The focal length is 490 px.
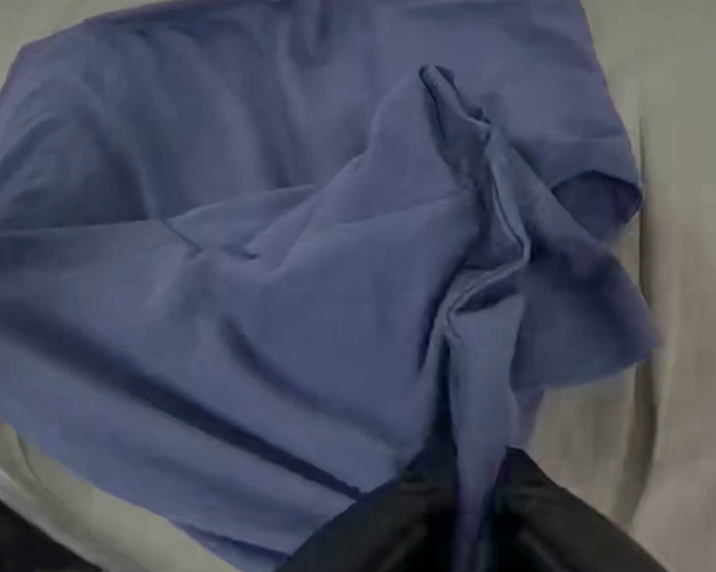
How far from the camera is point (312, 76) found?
0.259 metres

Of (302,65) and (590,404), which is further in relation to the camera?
(302,65)

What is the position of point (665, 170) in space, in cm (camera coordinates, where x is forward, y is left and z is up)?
(17.7, -13.0, 4.9)

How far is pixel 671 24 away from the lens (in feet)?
0.663

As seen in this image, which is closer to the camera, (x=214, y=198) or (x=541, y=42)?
(x=541, y=42)

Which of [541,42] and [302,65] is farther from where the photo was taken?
[302,65]

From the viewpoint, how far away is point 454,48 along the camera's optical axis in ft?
0.747

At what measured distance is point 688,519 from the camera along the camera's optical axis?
131 mm

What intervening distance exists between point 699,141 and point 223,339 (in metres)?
0.225

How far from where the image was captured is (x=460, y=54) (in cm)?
22.5

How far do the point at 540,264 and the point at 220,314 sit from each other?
0.430 feet

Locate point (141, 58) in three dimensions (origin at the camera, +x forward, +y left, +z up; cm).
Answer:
(32.0, 16.7, 15.8)

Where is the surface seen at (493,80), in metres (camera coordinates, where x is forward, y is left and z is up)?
(0.211, -0.061, 0.097)

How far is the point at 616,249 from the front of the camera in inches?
6.88

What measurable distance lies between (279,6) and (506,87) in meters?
0.178

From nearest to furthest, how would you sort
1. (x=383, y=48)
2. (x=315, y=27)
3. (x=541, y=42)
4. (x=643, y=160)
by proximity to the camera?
(x=643, y=160) < (x=541, y=42) < (x=383, y=48) < (x=315, y=27)

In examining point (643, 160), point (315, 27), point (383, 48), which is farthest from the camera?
point (315, 27)

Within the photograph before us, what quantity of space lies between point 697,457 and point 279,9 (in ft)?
1.108

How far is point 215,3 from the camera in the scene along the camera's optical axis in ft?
1.032

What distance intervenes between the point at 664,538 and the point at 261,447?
0.150 meters

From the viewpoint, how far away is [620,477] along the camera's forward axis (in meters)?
0.147

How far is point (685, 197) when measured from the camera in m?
0.170

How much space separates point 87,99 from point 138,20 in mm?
79
